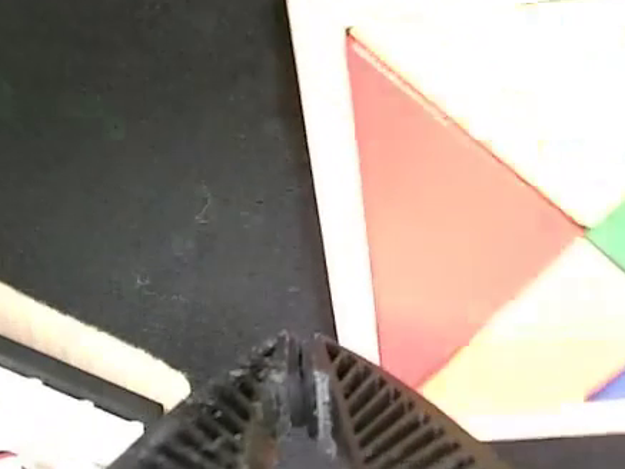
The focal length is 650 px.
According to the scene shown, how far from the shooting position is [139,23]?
0.146 m

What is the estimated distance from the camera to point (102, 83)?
0.153 m

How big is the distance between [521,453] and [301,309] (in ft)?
0.276

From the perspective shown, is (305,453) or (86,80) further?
(305,453)

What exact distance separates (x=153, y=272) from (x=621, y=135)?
0.397 feet

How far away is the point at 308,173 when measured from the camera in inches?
6.26

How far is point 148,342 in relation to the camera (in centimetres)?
18.5

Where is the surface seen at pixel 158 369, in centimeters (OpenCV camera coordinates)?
(-4.5, 3.9, 19.0)

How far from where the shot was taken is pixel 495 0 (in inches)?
5.50

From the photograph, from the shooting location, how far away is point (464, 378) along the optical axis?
18.3 cm

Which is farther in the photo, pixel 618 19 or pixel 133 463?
pixel 618 19

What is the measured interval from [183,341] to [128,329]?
0.016 meters

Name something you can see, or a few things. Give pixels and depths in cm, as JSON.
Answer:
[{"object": "square wooden tray", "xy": [321, 149], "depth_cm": 15.6}]

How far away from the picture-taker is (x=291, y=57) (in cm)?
14.7

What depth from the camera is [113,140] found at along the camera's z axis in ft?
0.519

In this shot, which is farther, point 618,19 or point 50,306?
point 50,306

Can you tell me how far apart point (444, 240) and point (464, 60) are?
0.044m

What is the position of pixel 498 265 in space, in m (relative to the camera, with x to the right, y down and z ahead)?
(0.048, 0.008, 0.167)
